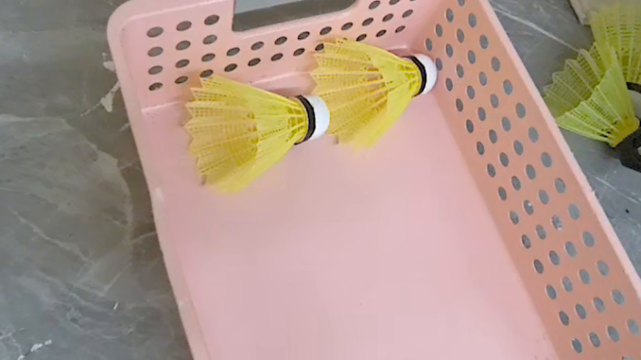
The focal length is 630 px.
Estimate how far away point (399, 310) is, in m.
0.360
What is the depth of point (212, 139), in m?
0.352
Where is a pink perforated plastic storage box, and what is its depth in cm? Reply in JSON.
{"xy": [425, 331], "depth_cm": 35.8}
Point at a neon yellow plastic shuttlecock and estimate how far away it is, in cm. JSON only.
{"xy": [249, 122], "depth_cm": 33.3}
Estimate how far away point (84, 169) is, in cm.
34.7
